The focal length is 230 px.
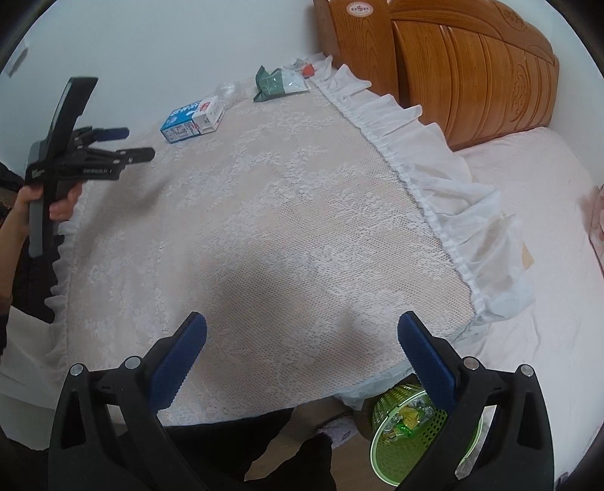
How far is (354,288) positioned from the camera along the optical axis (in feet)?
0.617

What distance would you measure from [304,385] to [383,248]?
0.133 metres

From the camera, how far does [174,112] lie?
13.02 inches

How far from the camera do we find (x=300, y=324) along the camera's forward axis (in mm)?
184

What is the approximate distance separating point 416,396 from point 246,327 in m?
0.384

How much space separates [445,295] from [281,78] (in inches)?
15.82

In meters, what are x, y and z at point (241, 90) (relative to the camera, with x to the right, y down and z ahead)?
(-0.110, -0.291, 0.345)

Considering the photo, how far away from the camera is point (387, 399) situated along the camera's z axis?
0.476 metres

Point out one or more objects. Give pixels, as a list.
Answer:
- green wastebasket (399, 442)

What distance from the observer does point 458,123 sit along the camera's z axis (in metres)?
0.484

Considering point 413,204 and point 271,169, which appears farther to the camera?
point 271,169

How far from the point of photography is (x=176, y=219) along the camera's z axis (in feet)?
0.867

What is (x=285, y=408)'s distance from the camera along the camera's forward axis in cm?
15.5

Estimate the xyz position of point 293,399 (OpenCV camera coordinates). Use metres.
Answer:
(-0.006, 0.120, 0.157)

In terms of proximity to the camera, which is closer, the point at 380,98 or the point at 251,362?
the point at 251,362

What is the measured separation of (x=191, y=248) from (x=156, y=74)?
429 millimetres

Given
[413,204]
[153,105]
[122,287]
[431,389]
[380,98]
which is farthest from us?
[153,105]

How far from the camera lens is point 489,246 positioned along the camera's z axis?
0.160 meters
